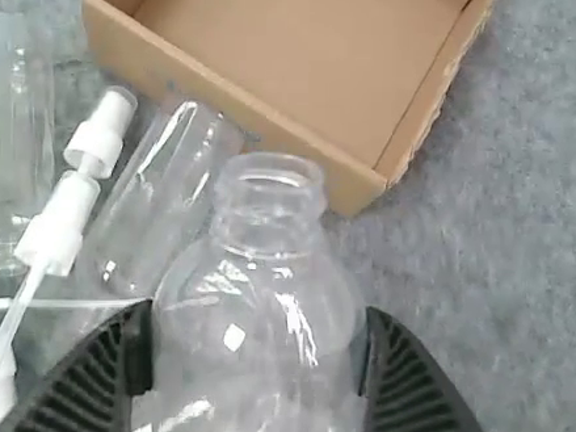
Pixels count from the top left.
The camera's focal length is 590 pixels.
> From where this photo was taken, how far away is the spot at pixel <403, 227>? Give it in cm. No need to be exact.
31 cm
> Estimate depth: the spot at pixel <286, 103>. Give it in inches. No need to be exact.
13 in
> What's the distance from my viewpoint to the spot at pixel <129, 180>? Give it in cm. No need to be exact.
29 cm
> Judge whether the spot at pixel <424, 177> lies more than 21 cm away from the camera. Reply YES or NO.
YES
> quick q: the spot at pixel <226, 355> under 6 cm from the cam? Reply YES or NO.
NO
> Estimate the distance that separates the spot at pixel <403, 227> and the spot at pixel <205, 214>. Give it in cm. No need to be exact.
10 cm
